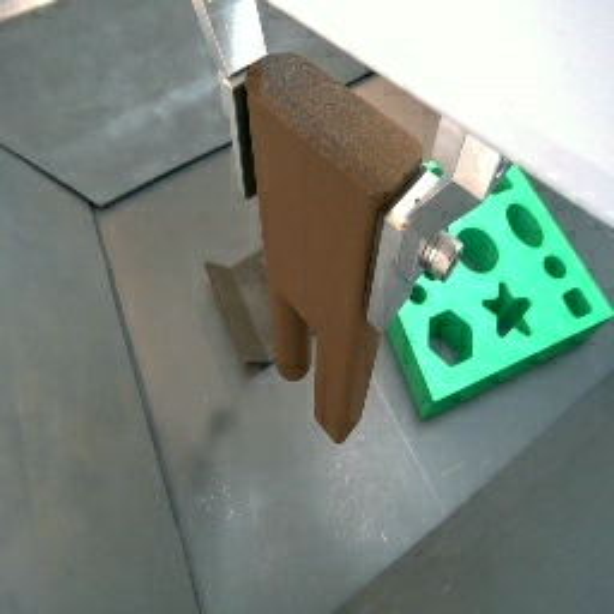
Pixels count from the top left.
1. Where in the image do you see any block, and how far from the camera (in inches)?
column 312, row 301, 6 in
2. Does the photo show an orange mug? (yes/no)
no
